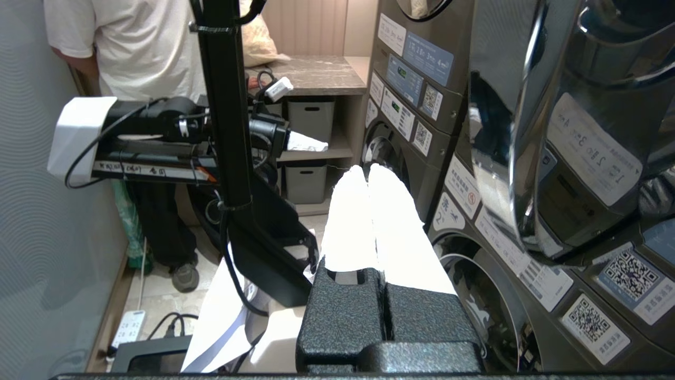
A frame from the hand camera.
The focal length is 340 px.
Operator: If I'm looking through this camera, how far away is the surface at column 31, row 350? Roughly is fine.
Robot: 0.98 meters
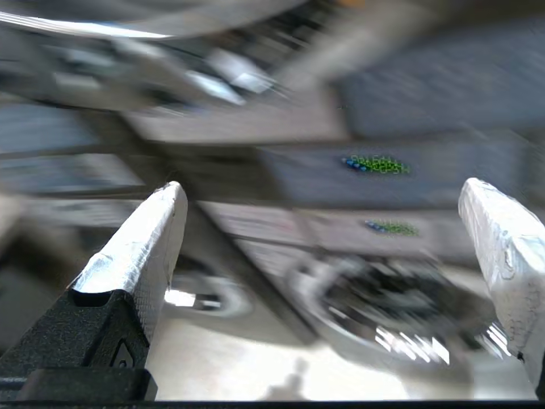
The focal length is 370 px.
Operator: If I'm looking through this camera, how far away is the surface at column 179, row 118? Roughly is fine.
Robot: 0.49 meters
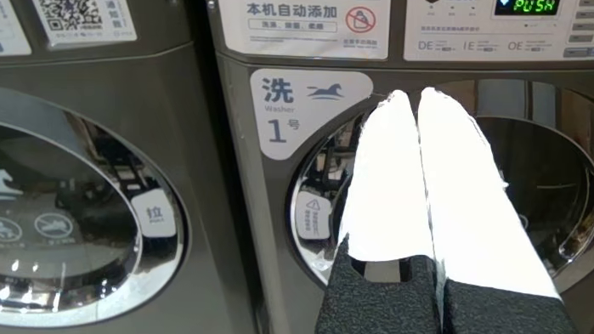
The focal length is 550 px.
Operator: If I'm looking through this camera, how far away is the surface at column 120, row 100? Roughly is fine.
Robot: 0.73 meters
